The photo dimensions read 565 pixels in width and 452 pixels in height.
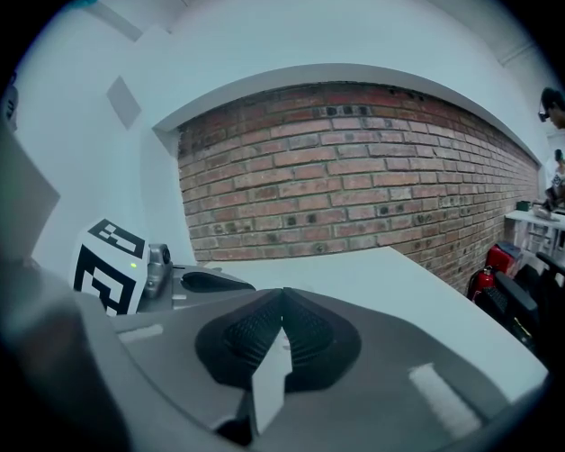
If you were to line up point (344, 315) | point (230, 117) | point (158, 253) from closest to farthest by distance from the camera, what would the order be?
1. point (344, 315)
2. point (158, 253)
3. point (230, 117)

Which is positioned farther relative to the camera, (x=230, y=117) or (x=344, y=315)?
(x=230, y=117)

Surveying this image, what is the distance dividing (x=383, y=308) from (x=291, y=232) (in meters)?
0.386

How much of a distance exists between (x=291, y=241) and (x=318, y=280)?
20.4cm

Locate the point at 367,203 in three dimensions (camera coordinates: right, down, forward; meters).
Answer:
(0.324, -0.084, 0.465)

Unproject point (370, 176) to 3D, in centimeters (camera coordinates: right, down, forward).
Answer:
(33.3, -19.0, 44.6)

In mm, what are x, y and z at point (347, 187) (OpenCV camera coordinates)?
(243, -143, 468)

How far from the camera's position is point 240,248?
0.572 metres

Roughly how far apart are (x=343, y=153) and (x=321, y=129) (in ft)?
0.411

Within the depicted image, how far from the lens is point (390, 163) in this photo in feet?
1.386

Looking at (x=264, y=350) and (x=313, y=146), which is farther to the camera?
(x=313, y=146)

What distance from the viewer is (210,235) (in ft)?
1.922

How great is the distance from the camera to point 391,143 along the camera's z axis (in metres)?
0.406

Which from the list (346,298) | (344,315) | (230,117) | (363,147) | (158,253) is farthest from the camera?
(230,117)

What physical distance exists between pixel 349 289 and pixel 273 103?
0.705 metres

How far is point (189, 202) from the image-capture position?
22.65 inches

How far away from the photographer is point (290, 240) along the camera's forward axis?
0.534 metres

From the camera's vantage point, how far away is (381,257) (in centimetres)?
41.1

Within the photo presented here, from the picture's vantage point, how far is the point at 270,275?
44.2cm

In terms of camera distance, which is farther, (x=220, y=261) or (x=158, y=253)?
(x=220, y=261)

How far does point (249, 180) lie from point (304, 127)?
0.299 m

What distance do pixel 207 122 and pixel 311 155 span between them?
0.509m

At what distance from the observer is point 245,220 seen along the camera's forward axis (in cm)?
54.8
